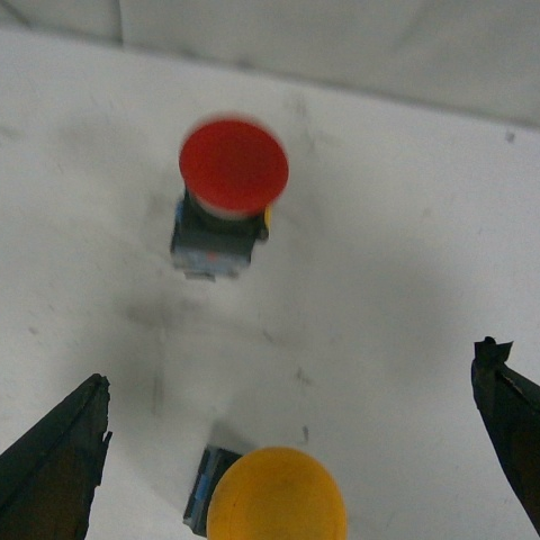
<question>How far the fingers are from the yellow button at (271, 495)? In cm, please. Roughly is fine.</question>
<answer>4 centimeters</answer>
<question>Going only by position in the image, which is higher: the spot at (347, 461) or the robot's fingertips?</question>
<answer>the robot's fingertips</answer>
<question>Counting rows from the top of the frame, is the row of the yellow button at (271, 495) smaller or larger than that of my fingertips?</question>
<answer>larger</answer>
